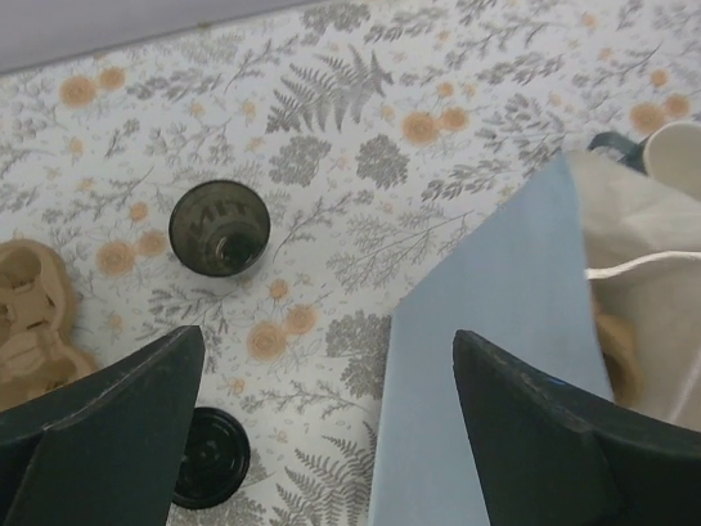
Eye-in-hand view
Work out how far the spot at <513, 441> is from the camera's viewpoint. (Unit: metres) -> 0.101 metres
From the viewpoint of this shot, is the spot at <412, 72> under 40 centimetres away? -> no
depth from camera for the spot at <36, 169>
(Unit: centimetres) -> 53.8 centimetres
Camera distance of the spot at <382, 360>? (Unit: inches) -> 20.2 inches
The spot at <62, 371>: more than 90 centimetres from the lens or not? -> no
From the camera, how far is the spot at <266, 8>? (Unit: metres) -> 0.599 metres
